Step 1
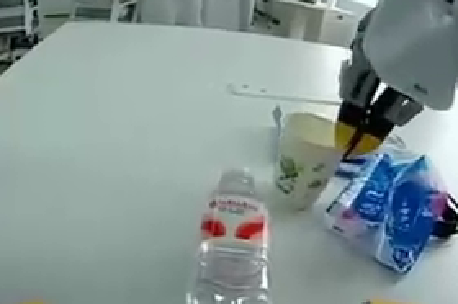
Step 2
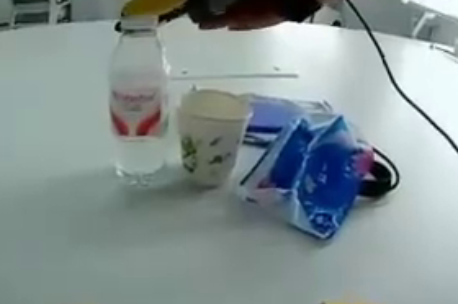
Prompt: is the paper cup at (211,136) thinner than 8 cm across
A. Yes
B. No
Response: A

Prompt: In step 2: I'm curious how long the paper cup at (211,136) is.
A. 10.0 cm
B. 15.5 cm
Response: A

